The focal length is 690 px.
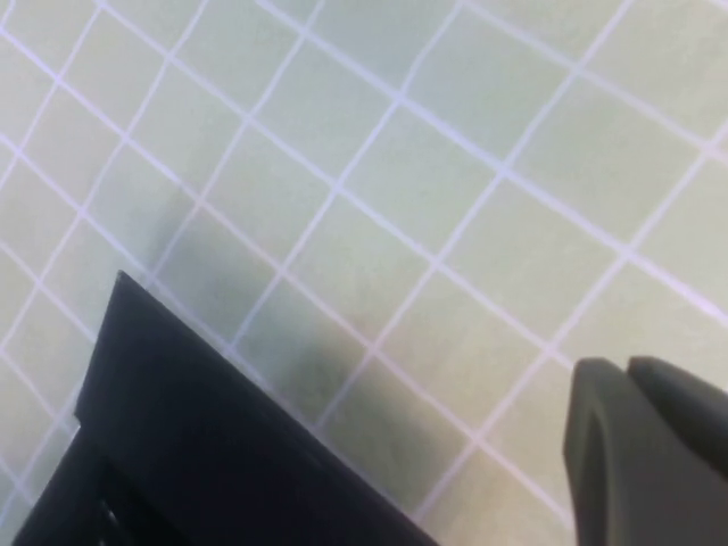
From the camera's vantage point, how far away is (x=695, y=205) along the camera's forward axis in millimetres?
241

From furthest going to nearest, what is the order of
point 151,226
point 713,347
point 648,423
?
point 151,226, point 713,347, point 648,423

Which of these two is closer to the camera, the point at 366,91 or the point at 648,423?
the point at 648,423

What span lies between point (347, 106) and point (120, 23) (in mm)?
138

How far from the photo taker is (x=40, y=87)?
365 mm

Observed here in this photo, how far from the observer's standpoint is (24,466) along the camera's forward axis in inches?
13.23

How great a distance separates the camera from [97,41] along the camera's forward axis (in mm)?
353

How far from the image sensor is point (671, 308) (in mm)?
240

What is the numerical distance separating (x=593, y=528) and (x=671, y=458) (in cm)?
2.2

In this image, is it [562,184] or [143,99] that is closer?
[562,184]

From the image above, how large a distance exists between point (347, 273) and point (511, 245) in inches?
2.69

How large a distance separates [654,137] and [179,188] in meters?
0.205

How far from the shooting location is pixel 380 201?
0.937 ft

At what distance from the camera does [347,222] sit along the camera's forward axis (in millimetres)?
290

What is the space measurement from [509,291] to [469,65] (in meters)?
0.093

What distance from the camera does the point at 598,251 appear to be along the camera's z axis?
25.1 centimetres

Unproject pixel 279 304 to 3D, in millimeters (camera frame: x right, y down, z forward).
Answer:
(-36, 7, 298)

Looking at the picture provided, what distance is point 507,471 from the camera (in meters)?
0.255

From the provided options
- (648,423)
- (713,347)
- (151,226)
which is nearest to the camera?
(648,423)

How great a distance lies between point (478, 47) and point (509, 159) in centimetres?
4.9

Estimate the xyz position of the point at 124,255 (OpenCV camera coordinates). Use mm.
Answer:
(-114, -16, 332)

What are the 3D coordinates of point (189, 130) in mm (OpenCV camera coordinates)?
(-81, -74, 326)
